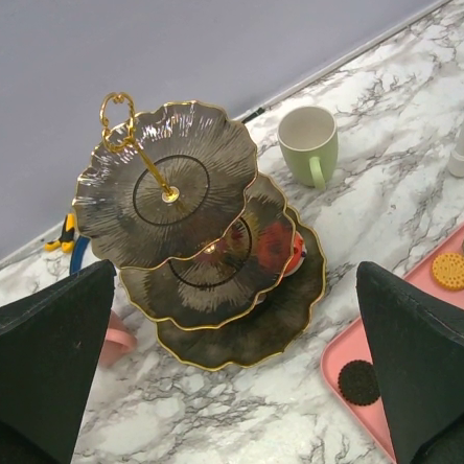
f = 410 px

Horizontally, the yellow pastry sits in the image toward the right.
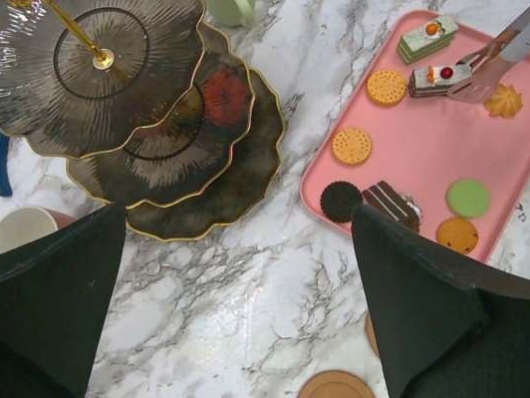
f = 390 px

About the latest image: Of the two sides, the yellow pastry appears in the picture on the right.
